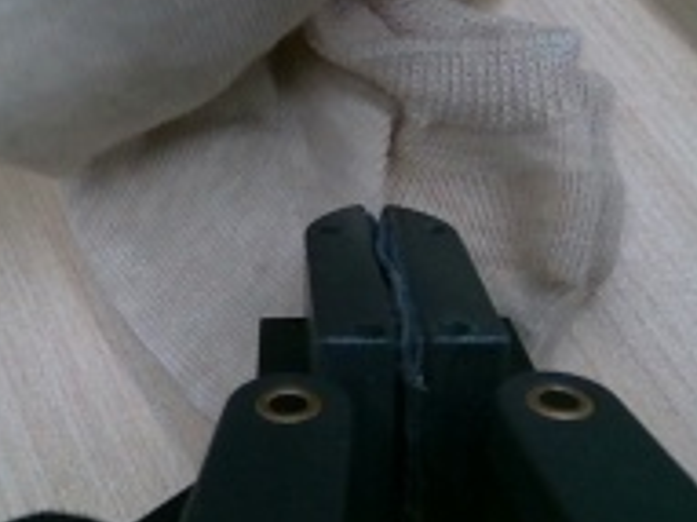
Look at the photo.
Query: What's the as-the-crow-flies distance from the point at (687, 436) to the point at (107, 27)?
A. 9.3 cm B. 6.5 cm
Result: A.
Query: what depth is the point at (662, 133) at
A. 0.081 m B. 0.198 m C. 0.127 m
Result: C.
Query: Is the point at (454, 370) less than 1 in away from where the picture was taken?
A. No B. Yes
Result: A.
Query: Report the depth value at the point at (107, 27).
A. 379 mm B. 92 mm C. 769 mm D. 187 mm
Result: B.
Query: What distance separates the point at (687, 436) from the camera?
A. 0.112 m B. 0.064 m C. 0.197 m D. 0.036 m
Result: A.
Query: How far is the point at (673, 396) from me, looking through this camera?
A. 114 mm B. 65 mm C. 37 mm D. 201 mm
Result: A.
